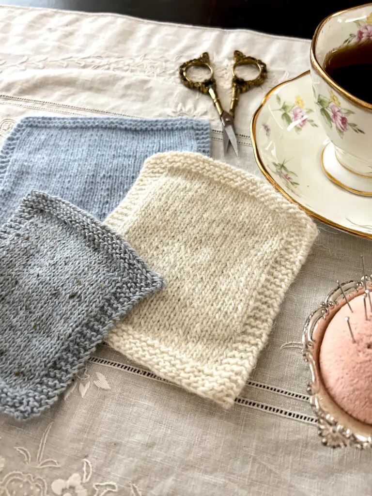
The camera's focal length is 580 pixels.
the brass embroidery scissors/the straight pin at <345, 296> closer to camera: straight pin
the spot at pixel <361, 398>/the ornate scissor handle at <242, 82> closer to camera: spot at pixel <361, 398>
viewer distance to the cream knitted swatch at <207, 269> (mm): 299
